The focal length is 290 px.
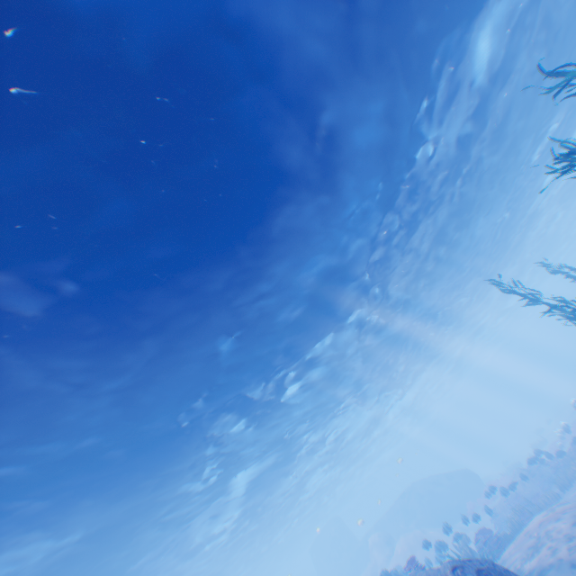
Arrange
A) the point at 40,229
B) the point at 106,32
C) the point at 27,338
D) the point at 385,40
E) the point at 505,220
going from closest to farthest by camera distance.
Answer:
the point at 106,32, the point at 40,229, the point at 27,338, the point at 385,40, the point at 505,220

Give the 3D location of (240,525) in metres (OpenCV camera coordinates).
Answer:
(-4.28, 21.47, 26.08)

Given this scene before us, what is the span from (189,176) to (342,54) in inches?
220

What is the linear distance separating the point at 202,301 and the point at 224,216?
3076mm

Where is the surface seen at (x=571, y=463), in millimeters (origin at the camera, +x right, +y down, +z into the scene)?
(17146, 10625, 17391)

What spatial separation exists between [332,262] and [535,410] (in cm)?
7937

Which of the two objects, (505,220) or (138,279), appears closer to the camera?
(138,279)

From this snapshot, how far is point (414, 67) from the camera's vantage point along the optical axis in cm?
991

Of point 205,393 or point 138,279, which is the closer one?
point 138,279

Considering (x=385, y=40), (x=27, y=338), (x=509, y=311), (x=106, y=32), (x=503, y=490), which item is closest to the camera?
(x=106, y=32)

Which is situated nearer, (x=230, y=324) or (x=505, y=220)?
(x=230, y=324)

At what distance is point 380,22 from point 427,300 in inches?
747

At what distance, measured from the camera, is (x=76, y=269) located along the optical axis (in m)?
7.16

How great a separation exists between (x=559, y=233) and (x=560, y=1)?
121ft

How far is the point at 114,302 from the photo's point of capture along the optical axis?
26.9ft

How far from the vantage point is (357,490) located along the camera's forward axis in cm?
6000

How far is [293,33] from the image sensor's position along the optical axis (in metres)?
7.18

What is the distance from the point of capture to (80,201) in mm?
6477

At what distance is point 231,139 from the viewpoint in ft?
25.2

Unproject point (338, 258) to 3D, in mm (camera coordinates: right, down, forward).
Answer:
(2337, -1344, 13234)

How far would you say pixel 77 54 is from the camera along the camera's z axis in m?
5.28

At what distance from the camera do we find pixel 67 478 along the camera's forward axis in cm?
1073

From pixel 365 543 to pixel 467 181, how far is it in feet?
153
